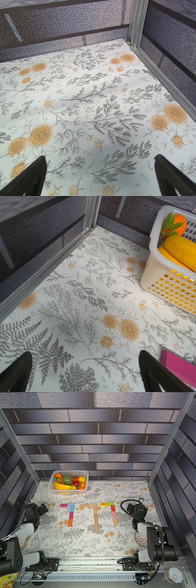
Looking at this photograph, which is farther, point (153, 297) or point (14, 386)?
point (153, 297)

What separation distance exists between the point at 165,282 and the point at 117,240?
0.22 m

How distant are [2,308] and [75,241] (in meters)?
0.31

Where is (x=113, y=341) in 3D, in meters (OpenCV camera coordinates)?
(0.027, 0.082, 0.211)

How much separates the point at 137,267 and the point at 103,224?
230mm

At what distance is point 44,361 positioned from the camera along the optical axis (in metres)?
0.16

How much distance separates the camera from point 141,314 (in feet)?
0.84

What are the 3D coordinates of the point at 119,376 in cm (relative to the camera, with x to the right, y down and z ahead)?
(3.3, 12.5, 18.5)

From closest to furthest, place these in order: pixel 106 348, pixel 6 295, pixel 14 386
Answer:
pixel 14 386 → pixel 106 348 → pixel 6 295

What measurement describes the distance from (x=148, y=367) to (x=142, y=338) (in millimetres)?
153

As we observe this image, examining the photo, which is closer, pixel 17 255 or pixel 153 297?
pixel 17 255

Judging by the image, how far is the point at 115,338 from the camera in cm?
21.3

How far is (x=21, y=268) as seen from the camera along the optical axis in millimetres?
236

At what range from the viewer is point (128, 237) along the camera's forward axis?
43.6 cm

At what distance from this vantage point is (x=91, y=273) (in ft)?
0.93

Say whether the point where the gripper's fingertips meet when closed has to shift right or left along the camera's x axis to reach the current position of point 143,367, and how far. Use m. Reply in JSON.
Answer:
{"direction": "right", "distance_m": 0.048}

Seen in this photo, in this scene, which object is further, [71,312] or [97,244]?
[97,244]

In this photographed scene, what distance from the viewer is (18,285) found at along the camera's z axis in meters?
0.25

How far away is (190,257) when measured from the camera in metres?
0.23

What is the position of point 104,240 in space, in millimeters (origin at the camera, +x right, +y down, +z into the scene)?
(20, -165, 367)

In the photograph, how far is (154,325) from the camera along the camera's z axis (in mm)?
252

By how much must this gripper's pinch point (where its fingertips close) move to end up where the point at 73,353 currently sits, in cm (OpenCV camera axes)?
(-2.9, 4.4, 8.6)

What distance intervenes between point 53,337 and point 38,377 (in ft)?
0.18

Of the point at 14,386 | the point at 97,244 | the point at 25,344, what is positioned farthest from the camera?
the point at 97,244

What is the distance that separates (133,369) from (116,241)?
1.117ft

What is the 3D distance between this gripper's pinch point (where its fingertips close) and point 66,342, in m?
0.10

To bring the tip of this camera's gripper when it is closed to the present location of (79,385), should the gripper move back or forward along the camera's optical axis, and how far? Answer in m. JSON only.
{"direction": "forward", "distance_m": 0.068}
